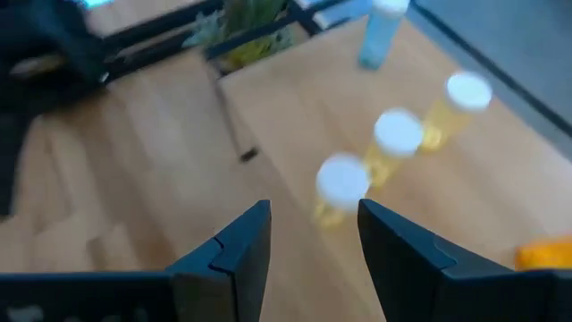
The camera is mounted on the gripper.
If a robot cleared objects in order of distance from the camera, farthest first, would the blue bottle at column 372, row 58 be cleared before the white cap at column 342, row 178?
Answer: Yes
If this photo were mirrored side-to-side, on which side of centre would the white-capped yellow bottle at column 398, row 128 be: left or right?
Answer: Left
Which way should the camera turn, right or left, for the blue bottle at column 372, row 58 to leave the frame before whatever is at the centre of the current view does?
Answer: Left
Suppose the photo fades out column by column, beginning on the left. Is the blue bottle at column 372, row 58 gone before the middle of the picture?
Answer: No
Suppose a cable pulls the blue bottle at column 372, row 58 and the white cap at column 342, row 178 toward the lens at the same speed. Does the blue bottle at column 372, row 58 arrive first?
Answer: No
